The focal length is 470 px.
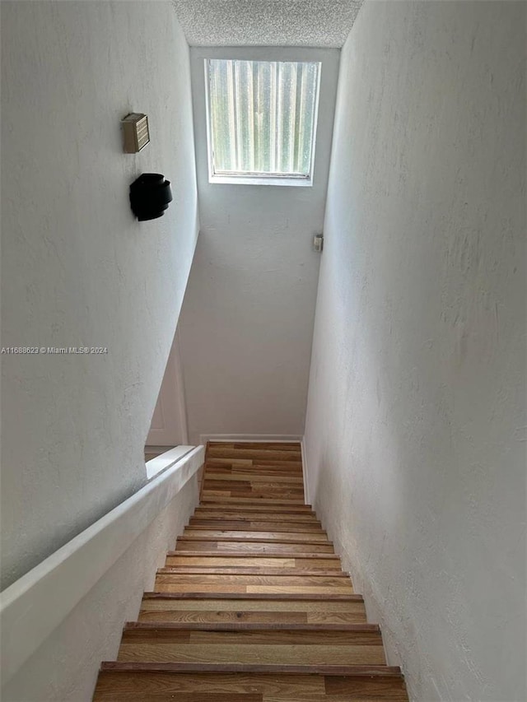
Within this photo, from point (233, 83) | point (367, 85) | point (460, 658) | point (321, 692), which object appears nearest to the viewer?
point (460, 658)

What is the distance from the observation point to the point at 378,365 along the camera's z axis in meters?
1.84

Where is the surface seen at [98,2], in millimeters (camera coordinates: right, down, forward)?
(-461, -974, 1307)

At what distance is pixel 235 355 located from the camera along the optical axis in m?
4.69

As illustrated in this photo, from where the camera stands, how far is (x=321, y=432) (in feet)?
11.9

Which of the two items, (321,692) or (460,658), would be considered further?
(321,692)

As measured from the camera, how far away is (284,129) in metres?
3.57

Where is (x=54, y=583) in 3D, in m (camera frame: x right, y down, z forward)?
(-0.42, 0.47, 0.95)

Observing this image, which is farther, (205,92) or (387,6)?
(205,92)

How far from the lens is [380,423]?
1.78m

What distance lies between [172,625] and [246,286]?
9.88 feet

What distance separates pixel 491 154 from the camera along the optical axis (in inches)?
36.9

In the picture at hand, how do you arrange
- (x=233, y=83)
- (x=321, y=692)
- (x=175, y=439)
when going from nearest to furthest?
(x=321, y=692) < (x=233, y=83) < (x=175, y=439)

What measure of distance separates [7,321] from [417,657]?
1.41m

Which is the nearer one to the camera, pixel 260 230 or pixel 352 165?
pixel 352 165

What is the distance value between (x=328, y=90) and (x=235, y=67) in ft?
2.21

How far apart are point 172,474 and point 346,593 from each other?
3.21 ft

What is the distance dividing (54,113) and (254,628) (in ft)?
5.67

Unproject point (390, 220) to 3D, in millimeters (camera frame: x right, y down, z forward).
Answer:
(465, -475, 1711)

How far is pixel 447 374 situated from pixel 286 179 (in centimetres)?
304

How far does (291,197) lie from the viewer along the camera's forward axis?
3811 mm

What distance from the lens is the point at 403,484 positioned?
4.90 ft

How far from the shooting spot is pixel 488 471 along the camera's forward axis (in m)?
0.93
